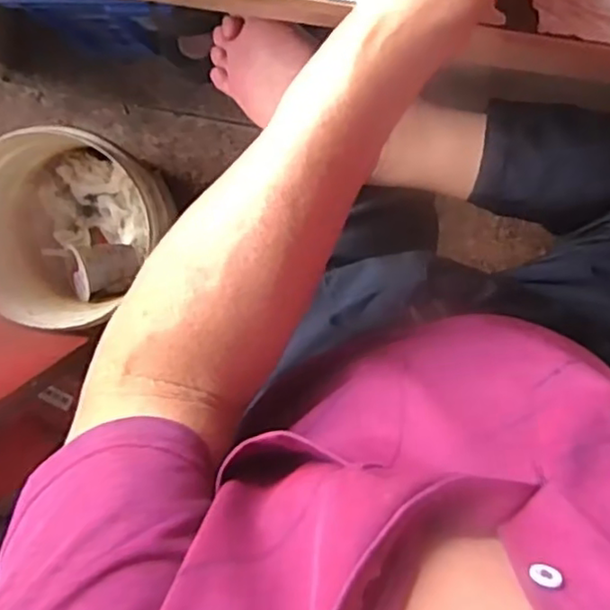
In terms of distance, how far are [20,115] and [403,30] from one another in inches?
39.63

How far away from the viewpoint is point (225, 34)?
569 mm

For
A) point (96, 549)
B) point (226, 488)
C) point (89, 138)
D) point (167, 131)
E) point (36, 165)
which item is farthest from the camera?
point (167, 131)

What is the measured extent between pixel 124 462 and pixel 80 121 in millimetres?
948

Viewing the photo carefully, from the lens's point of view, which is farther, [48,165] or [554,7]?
[48,165]

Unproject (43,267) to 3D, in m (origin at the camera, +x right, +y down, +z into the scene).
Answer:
(-0.397, -0.058, 1.030)

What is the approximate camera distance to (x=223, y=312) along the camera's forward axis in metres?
0.330

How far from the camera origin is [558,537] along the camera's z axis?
9.93 inches

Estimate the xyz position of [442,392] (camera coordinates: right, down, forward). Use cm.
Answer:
(7.5, 4.8, 35.5)

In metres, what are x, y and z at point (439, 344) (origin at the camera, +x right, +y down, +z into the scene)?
(0.080, 0.023, 0.385)

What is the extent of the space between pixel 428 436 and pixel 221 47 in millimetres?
403

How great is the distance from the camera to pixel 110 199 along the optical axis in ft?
3.401

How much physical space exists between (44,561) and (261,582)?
87 mm

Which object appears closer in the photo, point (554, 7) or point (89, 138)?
point (554, 7)

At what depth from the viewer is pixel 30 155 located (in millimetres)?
985

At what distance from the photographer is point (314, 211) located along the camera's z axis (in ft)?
1.053

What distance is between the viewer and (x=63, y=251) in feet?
3.442

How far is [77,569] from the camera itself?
256 millimetres

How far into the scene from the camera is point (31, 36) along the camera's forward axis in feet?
3.477

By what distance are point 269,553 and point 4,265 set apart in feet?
2.792

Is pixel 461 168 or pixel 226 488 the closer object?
pixel 226 488

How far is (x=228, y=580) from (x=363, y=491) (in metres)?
0.061

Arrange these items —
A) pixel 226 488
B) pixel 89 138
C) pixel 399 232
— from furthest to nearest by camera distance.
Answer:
pixel 89 138
pixel 399 232
pixel 226 488
